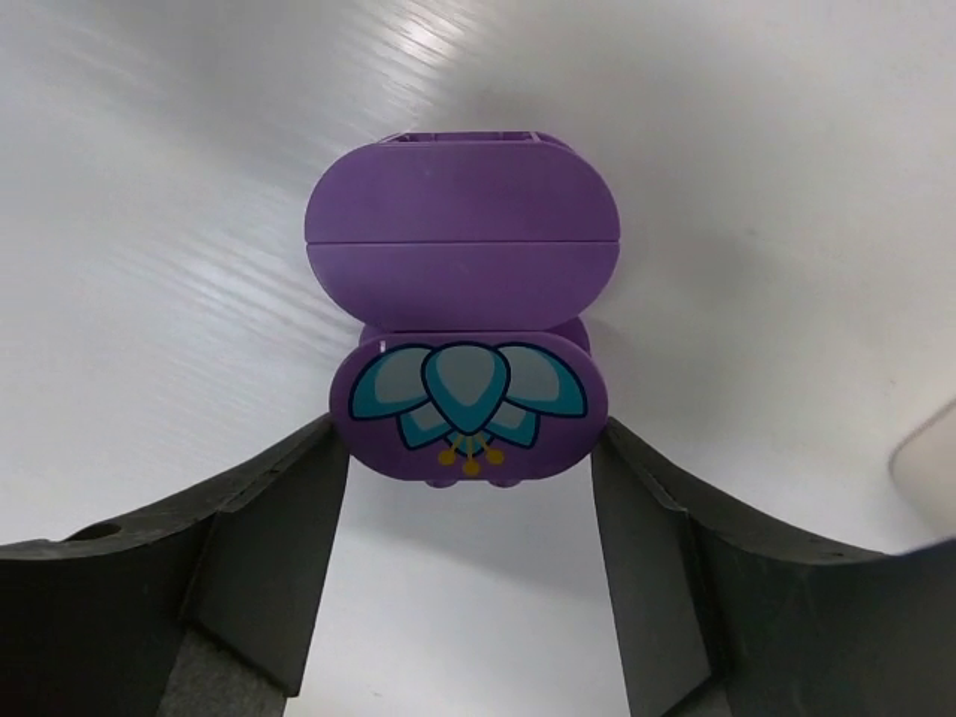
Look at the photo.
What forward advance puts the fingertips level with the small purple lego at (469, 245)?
Estimated 0.8 cm.
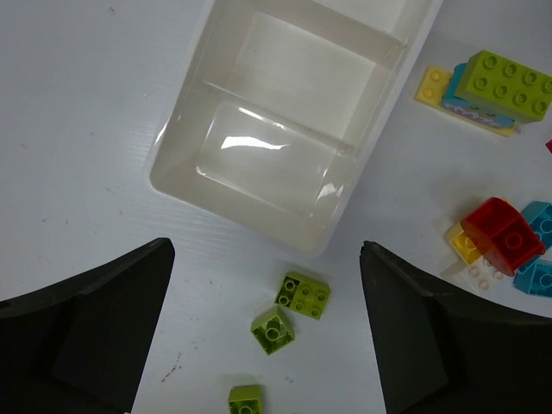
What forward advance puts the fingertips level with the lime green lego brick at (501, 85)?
Estimated 14.9 cm.
